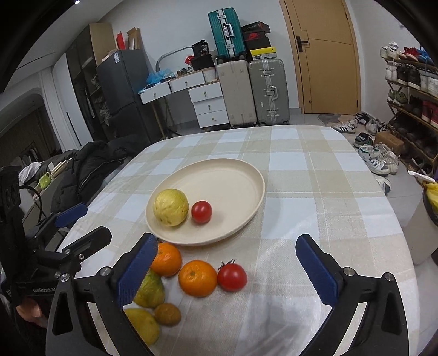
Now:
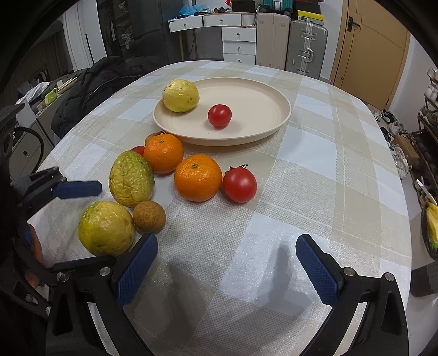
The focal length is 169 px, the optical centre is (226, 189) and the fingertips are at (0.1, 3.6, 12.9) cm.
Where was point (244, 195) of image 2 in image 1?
[238, 285]
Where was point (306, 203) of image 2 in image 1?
[294, 272]
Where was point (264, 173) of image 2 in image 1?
[252, 258]
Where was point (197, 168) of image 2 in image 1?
[195, 274]
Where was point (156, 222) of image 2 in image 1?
[174, 319]
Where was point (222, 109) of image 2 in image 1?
[202, 205]
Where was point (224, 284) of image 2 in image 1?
[238, 351]
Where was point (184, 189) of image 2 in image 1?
[189, 292]
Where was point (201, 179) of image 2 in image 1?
[199, 283]
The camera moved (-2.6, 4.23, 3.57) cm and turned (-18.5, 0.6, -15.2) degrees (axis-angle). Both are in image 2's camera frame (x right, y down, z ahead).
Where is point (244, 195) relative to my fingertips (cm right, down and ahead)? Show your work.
Same point in image 1: (238, 285)
Lens distortion: too large to triangulate
Depth by eye ≈ 14.7 cm
Right of the camera = (x - centre x) * depth / focal length = (244 - 226) * 14.7 / 169 = 1.6 cm
Down from the camera = (y - centre y) * depth / focal length = (195 - 189) * 14.7 / 169 = 0.5 cm
Offset = (right, down, depth) - fingertips = (1.6, 0.5, 14.7) - (0.1, 3.6, 12.9) = (1.5, -3.1, 1.8) cm
Between the fingers? no
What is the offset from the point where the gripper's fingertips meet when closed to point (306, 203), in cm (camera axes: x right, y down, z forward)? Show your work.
Same point in image 1: (294, 272)
Lens distortion: significant, but it mostly cancels in the depth
With the camera's turn undone = (294, 272) rotated by (18.5, -0.6, 15.2) degrees = (270, 225)
Disparity in x = 270 - 306 = -36 px
Pixels from centre = 270 - 226 = 44 px
Depth = (focal length * move right - pixels from centre * move ahead) / disparity = (169 * (-2.6) - 44 * 3.57) / (-36) = (-439.4 - 157.08) / (-36) = -596.48 / (-36) = 16.6 cm
Right of the camera ≈ 8.5 cm
Down from the camera ≈ 1.5 cm
Offset = (right, down, depth) - fingertips = (8.5, 1.5, 16.6) - (0.1, 3.6, 12.9) = (8.4, -2.1, 3.7) cm
Between the fingers? no
